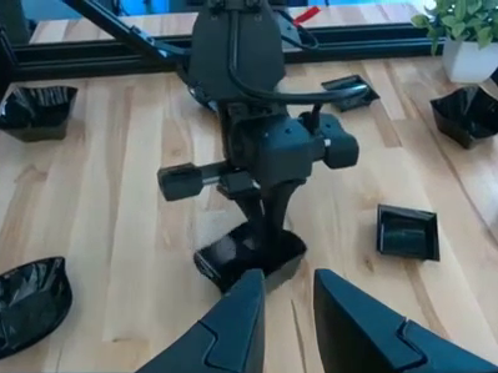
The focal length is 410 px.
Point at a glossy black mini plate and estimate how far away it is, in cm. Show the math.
Pixel: (473, 117)
Edge pixels: (439, 130), (497, 100)
Apparent size = √((497 - 439)² + (130 - 100)²) = 65 px
Actual size ≈ 8.1 cm
Distance = focal length · actual size / apparent size = 410 · 8.1 / 65 = 51.1 cm
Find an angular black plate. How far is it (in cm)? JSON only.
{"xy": [18, 307], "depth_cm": 34.7}
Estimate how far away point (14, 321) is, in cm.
34.3
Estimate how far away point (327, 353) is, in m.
0.092
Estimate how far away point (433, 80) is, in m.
0.605
